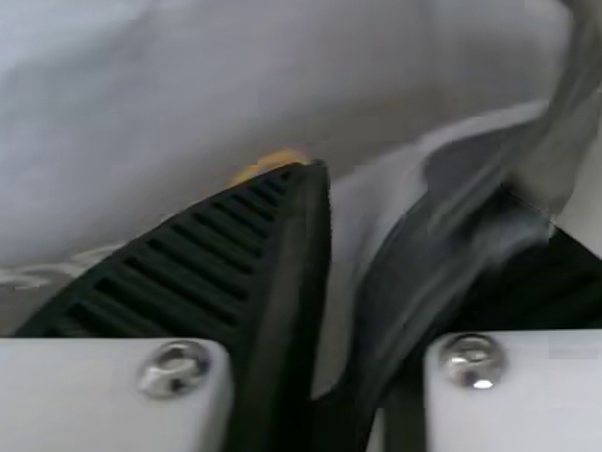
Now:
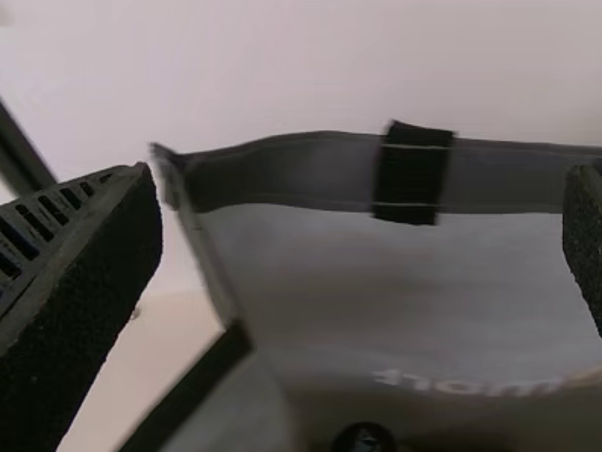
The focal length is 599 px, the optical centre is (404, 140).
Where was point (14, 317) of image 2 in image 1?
on the gripper
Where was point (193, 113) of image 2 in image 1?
out of view
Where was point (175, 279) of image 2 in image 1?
out of view
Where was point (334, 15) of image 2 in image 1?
out of view
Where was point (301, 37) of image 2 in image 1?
out of view
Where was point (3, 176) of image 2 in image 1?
out of view
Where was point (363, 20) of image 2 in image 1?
out of view
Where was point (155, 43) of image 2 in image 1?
out of view
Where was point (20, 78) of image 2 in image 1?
out of view
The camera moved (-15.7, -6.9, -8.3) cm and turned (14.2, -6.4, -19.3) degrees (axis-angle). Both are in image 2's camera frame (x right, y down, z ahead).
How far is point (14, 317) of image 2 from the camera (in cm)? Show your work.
Match in image 1: it moves with the camera, so can't triangulate
Estimated depth ≈ 7.1 cm
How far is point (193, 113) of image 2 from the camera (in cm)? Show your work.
Match in image 1: out of view, so can't triangulate
Estimated depth ≈ 45.0 cm
